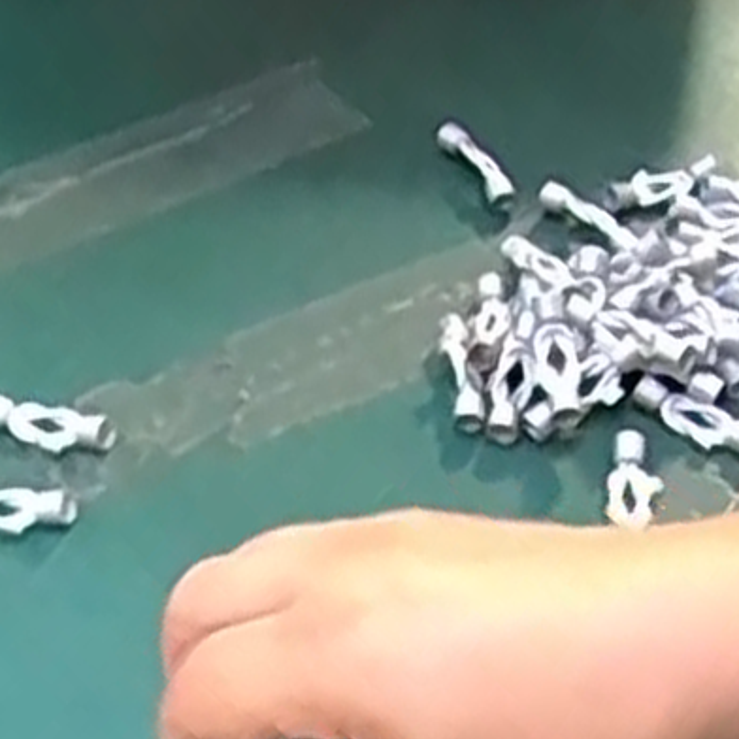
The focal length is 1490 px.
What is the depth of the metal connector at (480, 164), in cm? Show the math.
Edges: (441, 123), (511, 204)
Real size ≈ 3.4 cm
Size in the image = √((511 − 441)² + (204 − 123)²) = 107 px
Depth = focal length × real size ÷ size in the image = 1490 × 3.4 ÷ 107 = 47.3 cm
